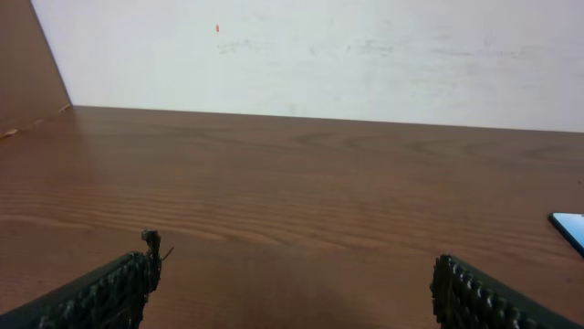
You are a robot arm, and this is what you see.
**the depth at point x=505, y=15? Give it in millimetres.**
approximately 491 mm

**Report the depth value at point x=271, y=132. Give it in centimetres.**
approximately 56 cm

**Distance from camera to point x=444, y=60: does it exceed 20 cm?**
yep

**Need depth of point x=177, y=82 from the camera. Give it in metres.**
approximately 0.61 m

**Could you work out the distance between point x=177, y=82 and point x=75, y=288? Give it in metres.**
approximately 0.61 m

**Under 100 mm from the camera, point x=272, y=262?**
nope

